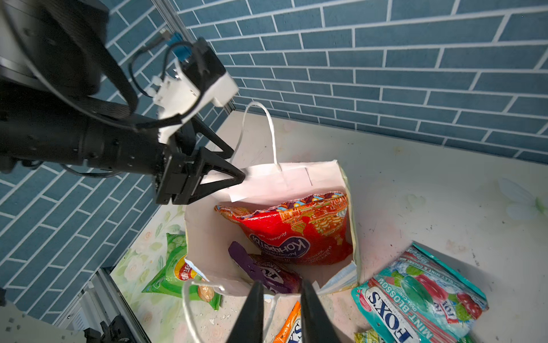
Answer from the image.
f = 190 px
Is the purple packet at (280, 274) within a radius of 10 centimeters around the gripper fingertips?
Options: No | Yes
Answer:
No
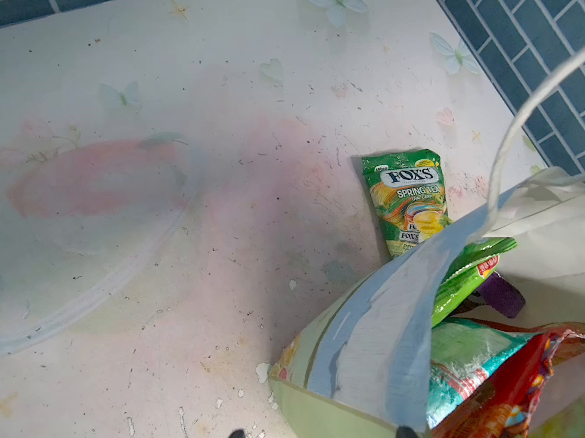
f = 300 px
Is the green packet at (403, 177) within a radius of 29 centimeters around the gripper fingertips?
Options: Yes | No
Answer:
No
